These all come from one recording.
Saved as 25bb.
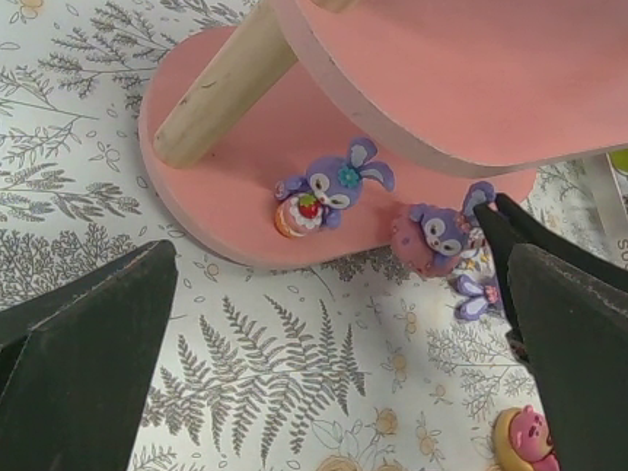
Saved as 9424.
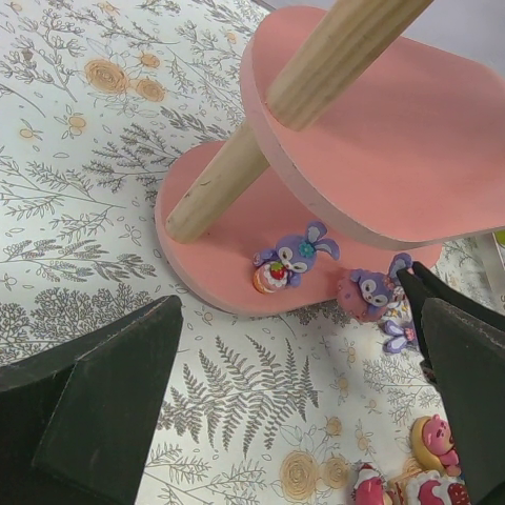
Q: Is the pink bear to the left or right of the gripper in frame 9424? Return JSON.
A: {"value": "right"}
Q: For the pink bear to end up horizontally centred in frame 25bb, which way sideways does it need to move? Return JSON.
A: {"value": "left"}
